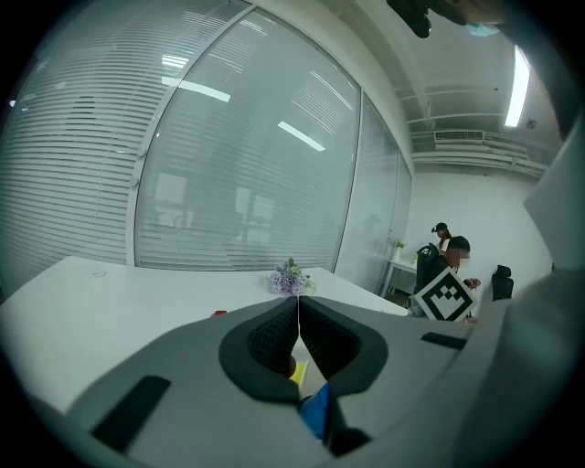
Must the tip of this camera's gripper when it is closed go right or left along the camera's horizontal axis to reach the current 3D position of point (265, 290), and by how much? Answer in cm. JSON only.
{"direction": "left", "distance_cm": 10.6}

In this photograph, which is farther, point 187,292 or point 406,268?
point 406,268

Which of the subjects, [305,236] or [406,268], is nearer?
[305,236]

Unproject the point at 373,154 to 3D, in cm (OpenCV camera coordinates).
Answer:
(72.8, -71.3, 106.8)

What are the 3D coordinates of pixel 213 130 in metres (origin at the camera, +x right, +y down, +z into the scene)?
(-0.294, -0.371, 0.395)

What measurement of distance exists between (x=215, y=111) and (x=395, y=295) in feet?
10.818

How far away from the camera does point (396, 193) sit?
5.222 feet

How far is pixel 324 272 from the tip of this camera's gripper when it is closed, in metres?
0.680

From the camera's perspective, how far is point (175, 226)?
392 millimetres

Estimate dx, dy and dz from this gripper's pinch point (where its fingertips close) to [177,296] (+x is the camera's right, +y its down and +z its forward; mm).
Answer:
(-313, 118, 169)

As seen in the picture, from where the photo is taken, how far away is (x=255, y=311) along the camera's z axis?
79 mm

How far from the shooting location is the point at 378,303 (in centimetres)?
47.7

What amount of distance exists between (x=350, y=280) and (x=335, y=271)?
30.6 cm

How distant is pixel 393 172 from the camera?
57.24 inches

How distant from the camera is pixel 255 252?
23.27 inches

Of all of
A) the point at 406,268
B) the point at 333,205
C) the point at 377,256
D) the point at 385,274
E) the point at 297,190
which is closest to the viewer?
the point at 297,190

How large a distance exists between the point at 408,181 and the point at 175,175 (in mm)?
3051

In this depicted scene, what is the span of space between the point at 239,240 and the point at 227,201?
0.535 feet

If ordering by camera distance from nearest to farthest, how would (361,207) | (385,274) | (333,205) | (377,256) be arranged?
(333,205), (361,207), (377,256), (385,274)

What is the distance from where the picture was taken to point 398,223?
1834 mm

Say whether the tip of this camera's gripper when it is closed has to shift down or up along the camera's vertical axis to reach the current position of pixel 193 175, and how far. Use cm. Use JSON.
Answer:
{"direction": "up", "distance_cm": 24.9}

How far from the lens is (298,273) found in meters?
0.455

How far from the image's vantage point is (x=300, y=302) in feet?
0.326

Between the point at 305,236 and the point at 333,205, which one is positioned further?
the point at 333,205

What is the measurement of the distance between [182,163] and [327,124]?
78.4 centimetres

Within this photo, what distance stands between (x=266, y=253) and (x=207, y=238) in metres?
0.265

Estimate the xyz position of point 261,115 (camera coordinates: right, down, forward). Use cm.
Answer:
(-13.7, -49.6, 48.0)
